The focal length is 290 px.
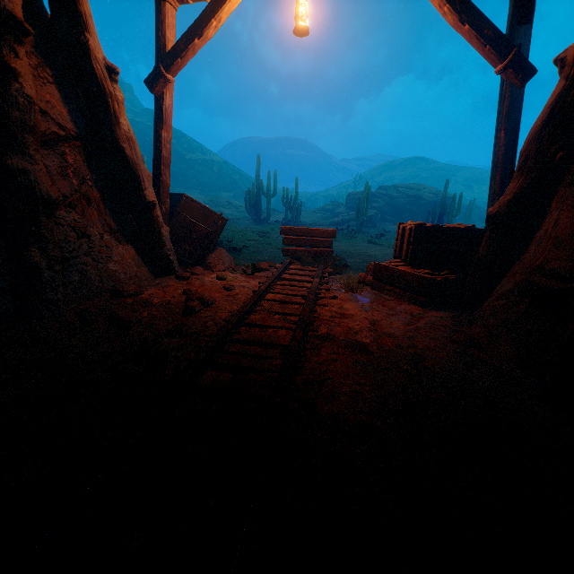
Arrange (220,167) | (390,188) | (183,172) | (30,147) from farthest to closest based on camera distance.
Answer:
(220,167) → (183,172) → (390,188) → (30,147)

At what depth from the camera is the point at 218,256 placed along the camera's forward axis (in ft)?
20.3

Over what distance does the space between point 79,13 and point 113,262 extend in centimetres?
249

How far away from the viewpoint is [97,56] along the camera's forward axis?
3.01 meters

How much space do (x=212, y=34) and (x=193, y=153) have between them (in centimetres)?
6037

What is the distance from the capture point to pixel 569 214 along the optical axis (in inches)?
99.3

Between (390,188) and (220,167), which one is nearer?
(390,188)

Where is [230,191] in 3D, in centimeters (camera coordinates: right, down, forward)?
(-1038, -1741, 5231)

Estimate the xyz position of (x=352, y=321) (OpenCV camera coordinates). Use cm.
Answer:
(79, 41, 343)

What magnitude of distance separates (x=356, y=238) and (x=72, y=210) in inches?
626

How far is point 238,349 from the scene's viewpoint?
2631 mm

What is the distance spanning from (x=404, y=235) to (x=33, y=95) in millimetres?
4525

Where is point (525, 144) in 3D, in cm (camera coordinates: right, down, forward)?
(239, -143, 288)

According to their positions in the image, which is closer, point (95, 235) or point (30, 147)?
point (30, 147)

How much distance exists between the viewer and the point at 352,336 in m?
3.02

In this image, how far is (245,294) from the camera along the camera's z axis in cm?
407

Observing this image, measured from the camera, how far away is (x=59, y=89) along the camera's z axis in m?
2.95

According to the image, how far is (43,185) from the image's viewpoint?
2.55m

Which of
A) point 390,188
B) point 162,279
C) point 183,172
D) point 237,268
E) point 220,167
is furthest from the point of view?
point 220,167

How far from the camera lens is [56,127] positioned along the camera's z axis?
2932 mm

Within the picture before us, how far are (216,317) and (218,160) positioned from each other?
203 ft

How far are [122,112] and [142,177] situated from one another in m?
0.74

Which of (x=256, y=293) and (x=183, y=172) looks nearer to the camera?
(x=256, y=293)
